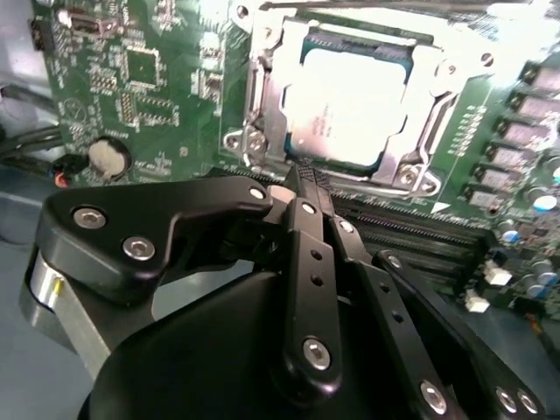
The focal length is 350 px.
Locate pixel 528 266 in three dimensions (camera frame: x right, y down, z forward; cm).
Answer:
(12.4, 2.9, 17.1)

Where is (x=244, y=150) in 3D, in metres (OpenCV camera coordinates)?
(-0.016, -0.027, 0.163)

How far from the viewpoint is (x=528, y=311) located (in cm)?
18.6

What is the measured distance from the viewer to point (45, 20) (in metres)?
0.152

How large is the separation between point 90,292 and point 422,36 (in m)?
0.133

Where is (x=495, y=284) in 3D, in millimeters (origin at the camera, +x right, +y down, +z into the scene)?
(102, 36, 162)

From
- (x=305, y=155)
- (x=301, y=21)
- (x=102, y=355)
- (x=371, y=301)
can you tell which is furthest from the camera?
(x=305, y=155)

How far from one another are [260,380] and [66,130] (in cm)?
18.0

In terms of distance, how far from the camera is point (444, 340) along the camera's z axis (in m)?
0.094

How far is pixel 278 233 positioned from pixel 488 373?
0.216ft

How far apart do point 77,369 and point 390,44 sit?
17.2 cm

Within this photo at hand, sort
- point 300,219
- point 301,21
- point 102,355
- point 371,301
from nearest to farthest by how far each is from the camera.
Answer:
point 102,355 → point 371,301 → point 300,219 → point 301,21

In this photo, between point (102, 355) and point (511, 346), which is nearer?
point (102, 355)

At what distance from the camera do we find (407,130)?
14.2 cm

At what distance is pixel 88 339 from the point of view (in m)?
0.064

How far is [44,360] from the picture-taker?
134 mm

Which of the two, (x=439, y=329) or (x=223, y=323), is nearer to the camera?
(x=223, y=323)

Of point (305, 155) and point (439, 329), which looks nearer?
point (439, 329)

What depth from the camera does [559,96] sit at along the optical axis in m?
0.127

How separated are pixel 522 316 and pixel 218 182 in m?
0.185

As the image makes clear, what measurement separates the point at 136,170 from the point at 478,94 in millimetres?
166

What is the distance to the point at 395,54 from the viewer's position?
0.127 m

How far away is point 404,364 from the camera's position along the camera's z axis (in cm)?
6.9
